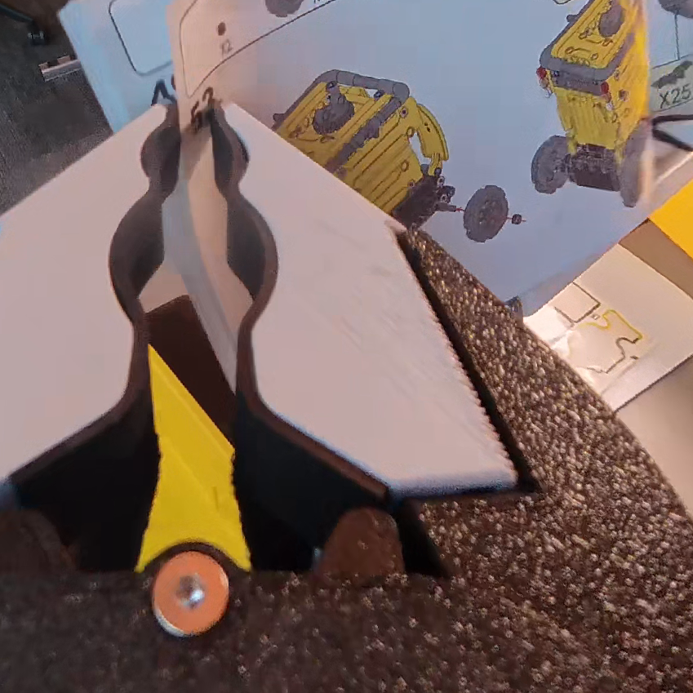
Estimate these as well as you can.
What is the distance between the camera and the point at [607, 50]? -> Depth: 200 millimeters.
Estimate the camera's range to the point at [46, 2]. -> 1714 millimeters, roughly.
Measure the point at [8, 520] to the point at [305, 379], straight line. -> ~34 millimeters
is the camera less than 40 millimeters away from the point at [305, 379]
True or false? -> false
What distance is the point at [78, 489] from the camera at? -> It's about 69 millimeters away.
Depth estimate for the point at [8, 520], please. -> I'd say 61 millimeters.
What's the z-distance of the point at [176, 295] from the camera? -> About 410 millimeters.
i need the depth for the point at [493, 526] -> The camera is 71 millimeters from the point at [493, 526].
